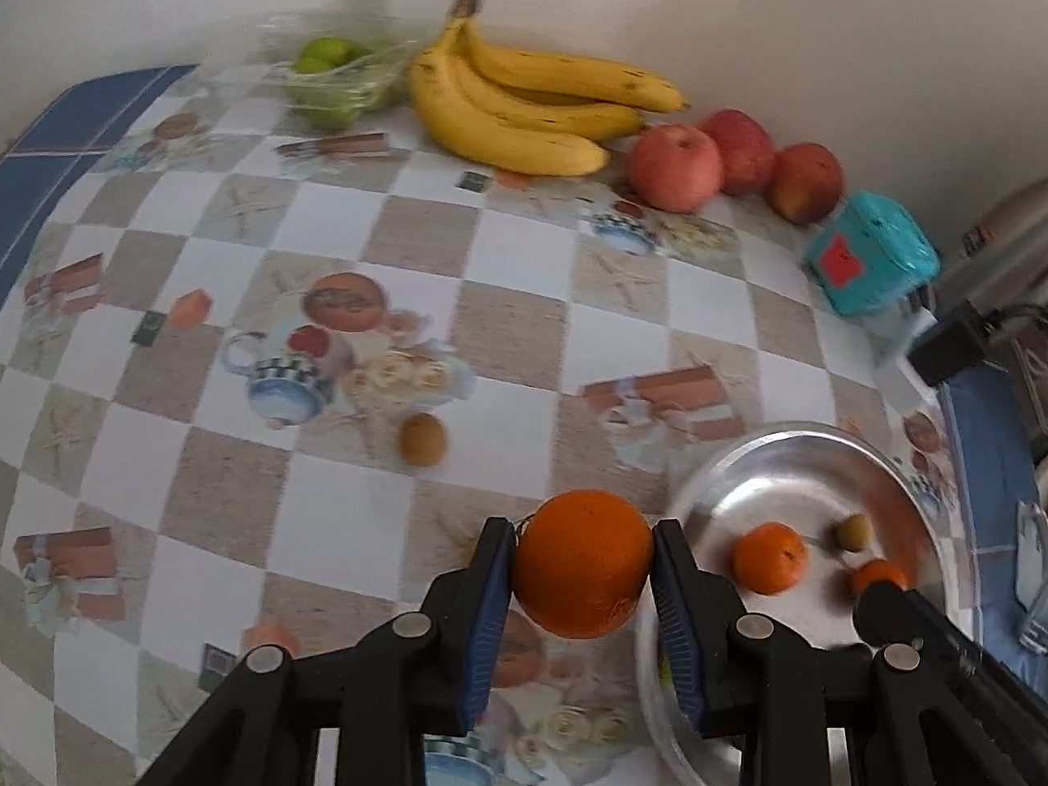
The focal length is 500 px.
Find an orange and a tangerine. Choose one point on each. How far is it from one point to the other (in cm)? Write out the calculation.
Orange: pixel (583, 556), depth: about 10.1 cm
Tangerine: pixel (876, 570), depth: about 25.0 cm
Gap in the image plane: about 19.4 cm
Depth gap = 25.0 - 10.1 = 14.9 cm
Straight-line distance = sqrt(gap in the image plane^2 + depth gap^2) = sqrt(19.4^2 + 14.9^2) = 24.5 cm
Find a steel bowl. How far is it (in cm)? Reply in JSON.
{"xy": [804, 474], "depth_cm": 28.5}
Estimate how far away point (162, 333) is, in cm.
22.1
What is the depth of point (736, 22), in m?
0.33
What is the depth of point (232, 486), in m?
0.20
